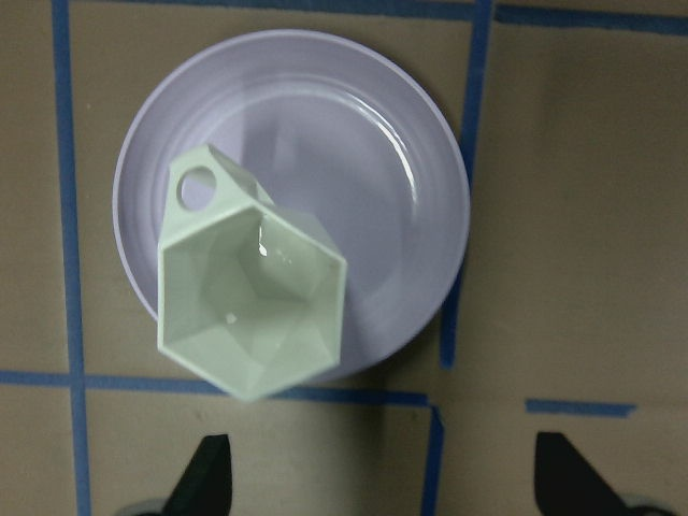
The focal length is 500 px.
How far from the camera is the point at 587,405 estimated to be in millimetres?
355

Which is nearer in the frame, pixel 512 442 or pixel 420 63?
pixel 420 63

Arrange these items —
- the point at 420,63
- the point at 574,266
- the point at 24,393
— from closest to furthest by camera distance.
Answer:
the point at 420,63 → the point at 574,266 → the point at 24,393

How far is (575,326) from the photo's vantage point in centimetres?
34.2

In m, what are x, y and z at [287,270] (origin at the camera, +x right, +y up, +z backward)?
(-0.039, -0.008, -0.317)

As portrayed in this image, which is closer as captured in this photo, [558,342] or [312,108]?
[312,108]

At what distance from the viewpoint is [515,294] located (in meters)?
0.338

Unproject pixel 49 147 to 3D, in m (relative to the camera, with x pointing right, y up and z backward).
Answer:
(-0.193, 0.071, -0.320)

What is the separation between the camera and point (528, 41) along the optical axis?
11.95 inches

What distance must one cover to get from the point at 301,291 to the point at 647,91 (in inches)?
9.87

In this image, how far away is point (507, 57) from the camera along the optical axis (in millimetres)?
306

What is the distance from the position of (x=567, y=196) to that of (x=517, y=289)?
0.227ft

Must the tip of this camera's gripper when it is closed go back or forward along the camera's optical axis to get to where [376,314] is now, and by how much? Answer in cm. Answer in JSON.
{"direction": "forward", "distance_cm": 16.6}

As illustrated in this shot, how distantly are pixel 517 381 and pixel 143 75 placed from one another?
32.1 centimetres

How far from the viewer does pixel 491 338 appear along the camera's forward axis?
1.132 ft

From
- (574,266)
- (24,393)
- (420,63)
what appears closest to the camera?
(420,63)

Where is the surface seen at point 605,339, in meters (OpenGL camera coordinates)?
(0.178, -0.057, -0.344)

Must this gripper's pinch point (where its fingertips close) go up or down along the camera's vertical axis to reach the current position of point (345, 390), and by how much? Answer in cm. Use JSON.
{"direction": "down", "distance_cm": 3.7}

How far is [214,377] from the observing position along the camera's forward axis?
0.770ft

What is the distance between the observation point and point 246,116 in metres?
0.310

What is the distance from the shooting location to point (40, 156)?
32.1 centimetres

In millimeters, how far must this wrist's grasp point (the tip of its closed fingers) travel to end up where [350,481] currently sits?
236

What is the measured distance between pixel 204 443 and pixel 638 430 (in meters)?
0.342

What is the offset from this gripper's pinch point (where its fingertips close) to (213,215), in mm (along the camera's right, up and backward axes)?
(-75, 78, -73)

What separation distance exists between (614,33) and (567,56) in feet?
0.101

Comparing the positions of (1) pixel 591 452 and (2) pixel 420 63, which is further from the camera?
(1) pixel 591 452

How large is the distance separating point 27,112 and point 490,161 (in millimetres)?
297
